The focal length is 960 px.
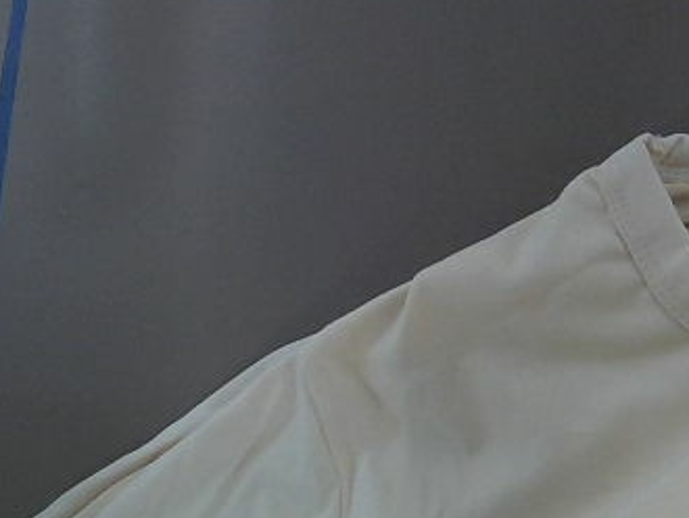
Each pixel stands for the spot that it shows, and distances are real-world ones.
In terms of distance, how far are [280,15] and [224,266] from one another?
0.101 meters

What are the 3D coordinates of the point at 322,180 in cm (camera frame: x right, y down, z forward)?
(-0.8, -2.9, 35.4)

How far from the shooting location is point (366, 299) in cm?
33.8

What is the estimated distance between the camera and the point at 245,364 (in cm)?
35.4

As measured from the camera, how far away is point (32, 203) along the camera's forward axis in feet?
1.362

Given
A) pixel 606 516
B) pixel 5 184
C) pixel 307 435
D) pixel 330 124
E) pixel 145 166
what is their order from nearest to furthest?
pixel 606 516, pixel 307 435, pixel 330 124, pixel 145 166, pixel 5 184

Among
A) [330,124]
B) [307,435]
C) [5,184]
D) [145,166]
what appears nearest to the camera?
[307,435]

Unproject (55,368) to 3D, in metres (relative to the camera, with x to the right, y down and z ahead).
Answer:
(-0.116, 0.044, 0.392)

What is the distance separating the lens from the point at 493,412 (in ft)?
1.009

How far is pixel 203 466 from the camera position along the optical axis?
1.143ft

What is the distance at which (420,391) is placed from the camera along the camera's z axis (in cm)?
31.9

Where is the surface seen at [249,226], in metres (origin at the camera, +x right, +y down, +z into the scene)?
(-0.036, -0.012, 0.364)

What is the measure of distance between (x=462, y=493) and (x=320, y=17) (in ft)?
0.602

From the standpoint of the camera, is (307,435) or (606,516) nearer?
(606,516)

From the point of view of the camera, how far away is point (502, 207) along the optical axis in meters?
0.322

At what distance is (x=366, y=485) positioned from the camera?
0.322 m

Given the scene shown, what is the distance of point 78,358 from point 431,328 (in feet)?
0.495

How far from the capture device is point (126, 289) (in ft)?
1.259

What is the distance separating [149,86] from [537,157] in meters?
0.170

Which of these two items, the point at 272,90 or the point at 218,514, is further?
the point at 272,90

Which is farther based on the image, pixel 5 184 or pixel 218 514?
pixel 5 184

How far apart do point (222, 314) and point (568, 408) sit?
134 mm

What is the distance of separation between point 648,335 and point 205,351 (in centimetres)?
16.1
